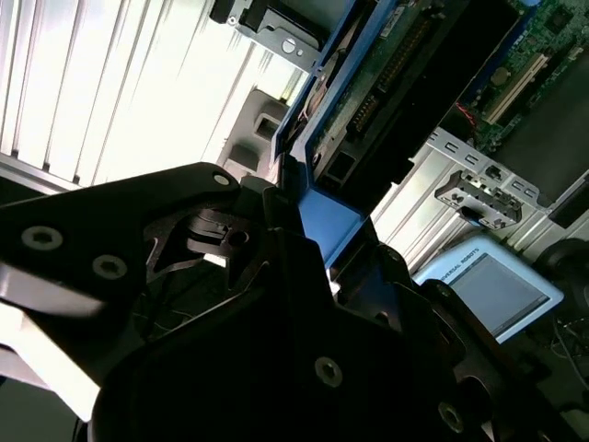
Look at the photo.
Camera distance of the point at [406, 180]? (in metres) 0.500 m
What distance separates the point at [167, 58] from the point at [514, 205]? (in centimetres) 41.4 cm
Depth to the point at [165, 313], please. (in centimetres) 170.8 cm
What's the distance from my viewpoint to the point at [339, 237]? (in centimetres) 13.4 cm
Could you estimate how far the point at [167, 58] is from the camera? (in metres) 0.414 m
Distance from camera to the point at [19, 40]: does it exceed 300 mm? yep
